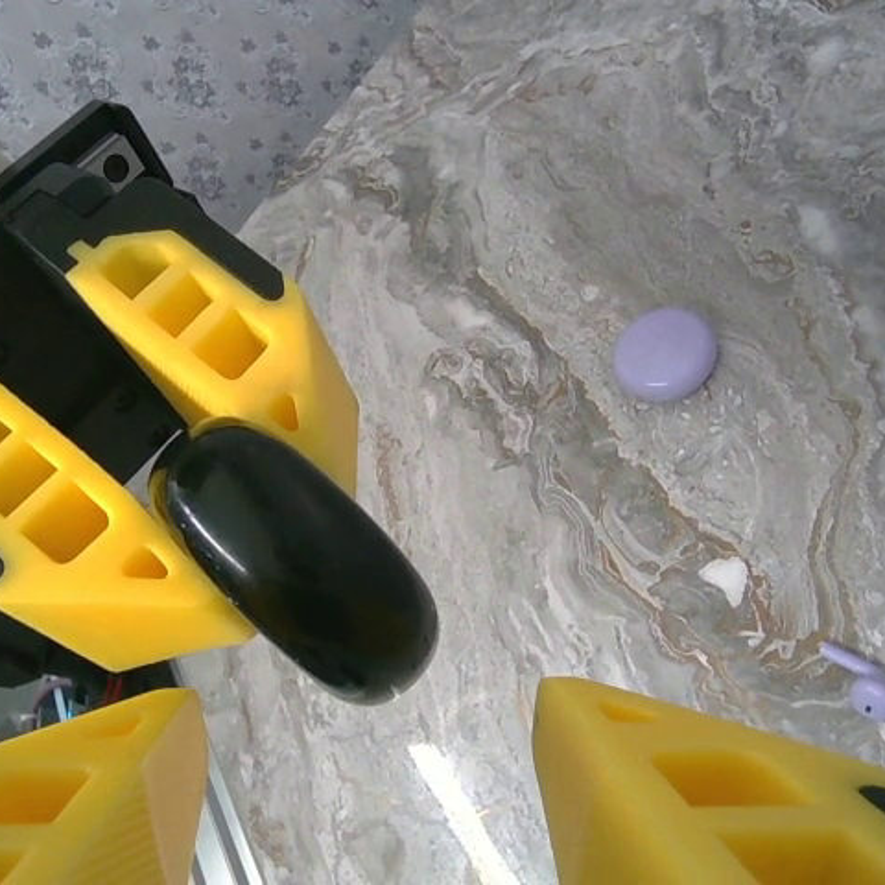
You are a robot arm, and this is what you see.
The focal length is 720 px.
### Suppose the right side of the image were blacked out. Would the lilac round disc seen at x=666, y=353 be hidden?
yes

### Should a stitched panorama frame go on the left or right edge to reveal more space on the side of the gripper opposite the lilac round disc seen at x=666, y=353?
left

